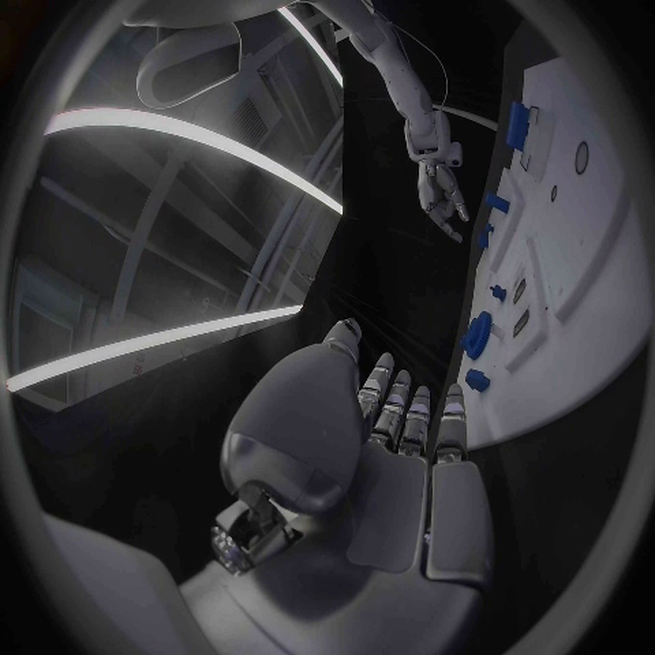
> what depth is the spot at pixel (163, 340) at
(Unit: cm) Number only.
102.7
